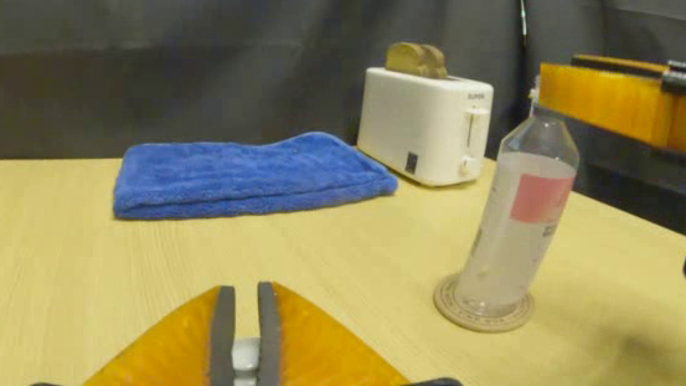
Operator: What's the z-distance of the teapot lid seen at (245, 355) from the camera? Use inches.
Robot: The camera is 4.2 in from the teapot lid seen at (245, 355).
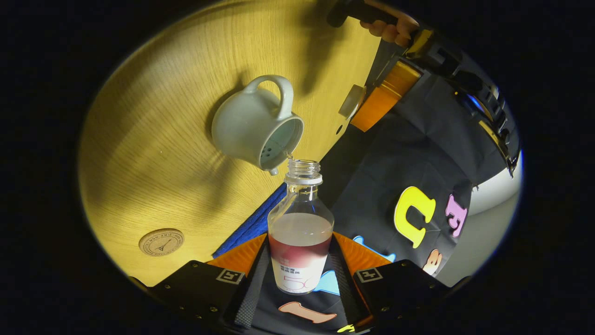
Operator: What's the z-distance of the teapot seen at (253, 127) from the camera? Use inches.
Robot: The camera is 3.4 in from the teapot seen at (253, 127).
